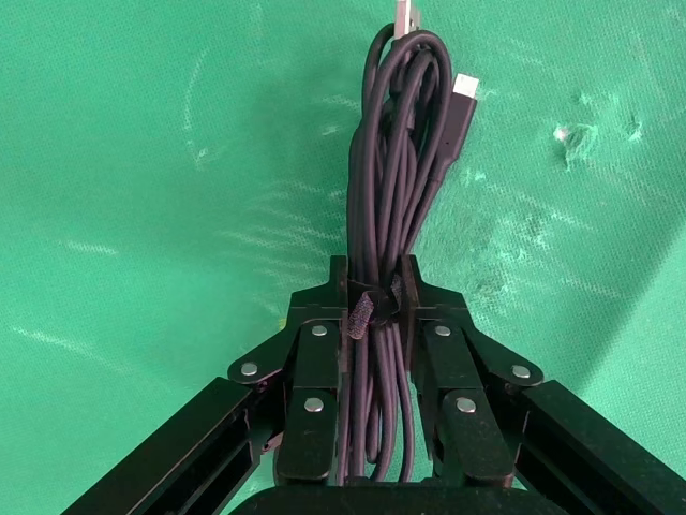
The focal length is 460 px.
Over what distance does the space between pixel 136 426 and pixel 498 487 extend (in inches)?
6.95

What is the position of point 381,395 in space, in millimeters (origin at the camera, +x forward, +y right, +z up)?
(153, 13, -46)

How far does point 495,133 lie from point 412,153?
0.152 ft

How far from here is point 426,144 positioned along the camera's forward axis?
0.15m

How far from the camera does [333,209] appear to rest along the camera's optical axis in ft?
0.59

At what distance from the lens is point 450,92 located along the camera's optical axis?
148mm

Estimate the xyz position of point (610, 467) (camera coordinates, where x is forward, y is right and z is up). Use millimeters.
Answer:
(81, 46, -36)

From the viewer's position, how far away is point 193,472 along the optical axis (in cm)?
8.4

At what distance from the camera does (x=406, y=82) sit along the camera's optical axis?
14.1 cm

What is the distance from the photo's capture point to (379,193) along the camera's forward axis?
0.15m

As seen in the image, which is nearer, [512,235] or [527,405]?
[527,405]

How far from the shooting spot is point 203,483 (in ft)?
0.29

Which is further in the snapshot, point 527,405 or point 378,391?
point 378,391

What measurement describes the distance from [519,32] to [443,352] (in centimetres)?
12.4

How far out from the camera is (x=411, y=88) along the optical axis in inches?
5.55

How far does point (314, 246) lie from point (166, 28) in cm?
9.5

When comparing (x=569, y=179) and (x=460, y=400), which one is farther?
(x=569, y=179)
